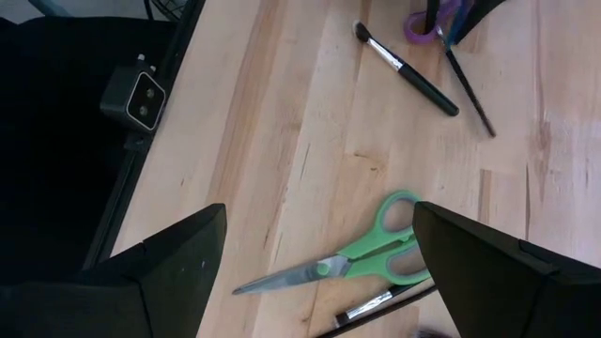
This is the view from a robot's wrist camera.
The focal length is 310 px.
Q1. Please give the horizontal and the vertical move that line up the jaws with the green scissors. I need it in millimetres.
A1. 28 right, then 114 down

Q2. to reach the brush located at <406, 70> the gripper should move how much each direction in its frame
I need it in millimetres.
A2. 96 right, then 38 up, then 227 forward

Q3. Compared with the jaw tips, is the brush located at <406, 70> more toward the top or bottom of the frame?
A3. top

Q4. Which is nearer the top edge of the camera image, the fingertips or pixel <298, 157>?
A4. pixel <298, 157>

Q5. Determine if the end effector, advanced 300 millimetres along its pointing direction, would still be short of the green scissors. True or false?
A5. false

